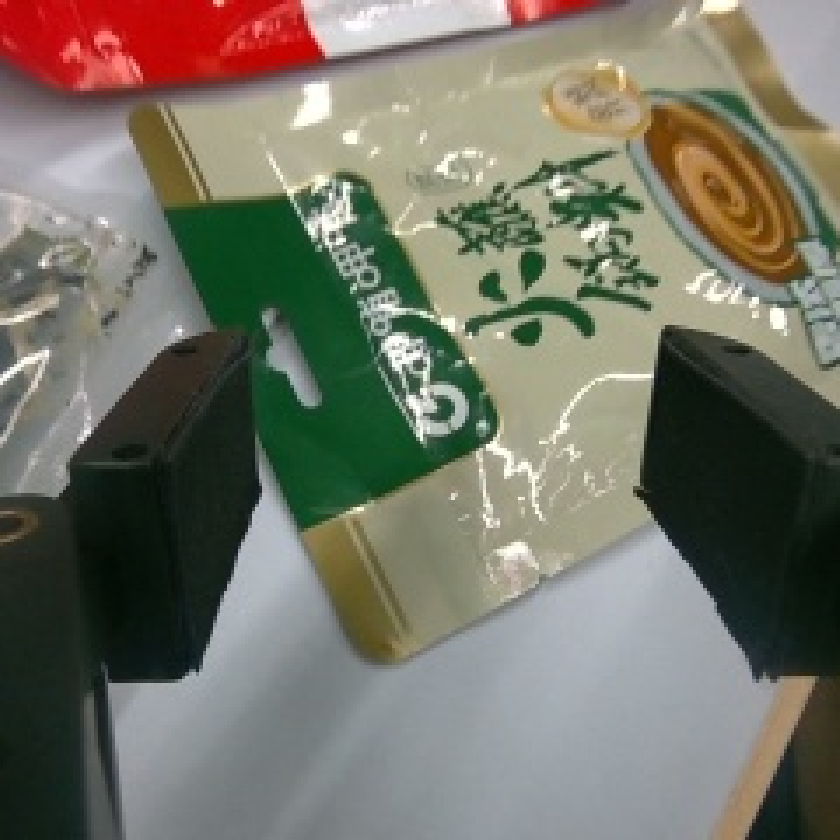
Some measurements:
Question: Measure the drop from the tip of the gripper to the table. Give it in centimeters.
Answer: 5.4 cm

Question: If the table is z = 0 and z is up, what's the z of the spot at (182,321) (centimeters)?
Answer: 0.0 cm

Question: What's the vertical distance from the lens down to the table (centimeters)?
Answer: 14.9 cm

